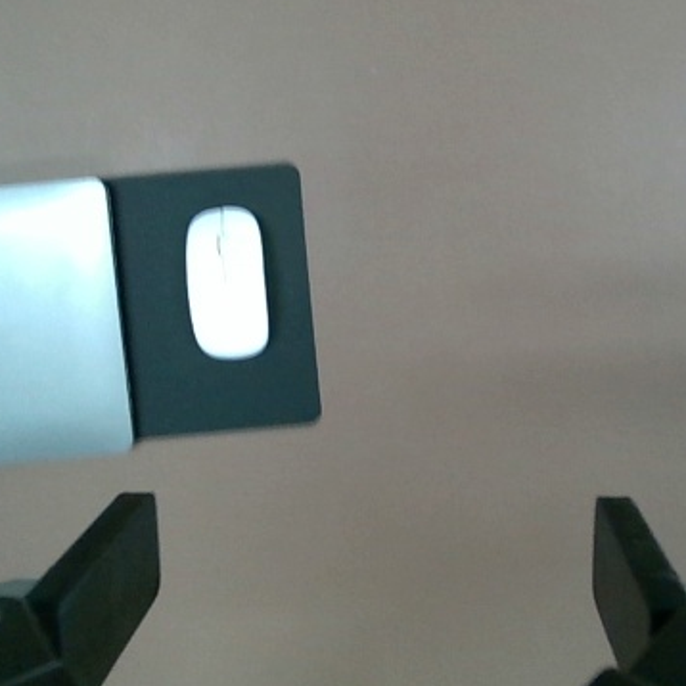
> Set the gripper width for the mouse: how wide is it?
It's about 2.3 in across.
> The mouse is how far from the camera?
22.8 in from the camera.
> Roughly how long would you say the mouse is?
Probably 4.7 in.
